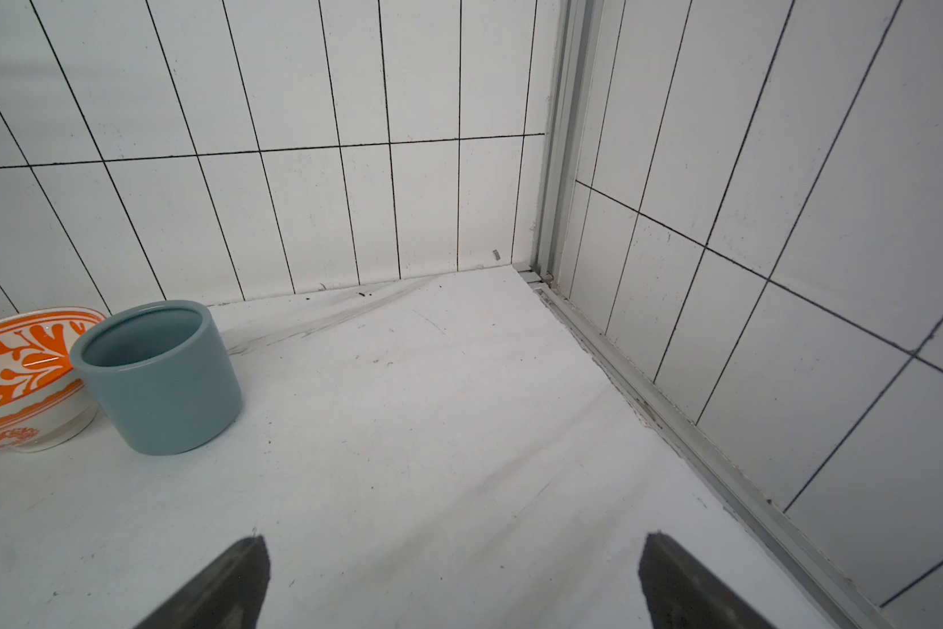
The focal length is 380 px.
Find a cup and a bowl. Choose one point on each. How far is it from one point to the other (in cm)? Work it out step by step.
Cup: at (145, 390), depth ~ 22.2 cm
Bowl: at (31, 414), depth ~ 22.6 cm
Difference across the image ~ 7.2 cm
Depth difference = 22.6 - 22.2 = 0.4 cm
Total distance = sqrt(difference across the image**2 + depth difference**2) = sqrt(7.2**2 + 0.4**2) = 7.2 cm
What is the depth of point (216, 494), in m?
0.24
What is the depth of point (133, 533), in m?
0.22
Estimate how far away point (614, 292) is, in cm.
40.7
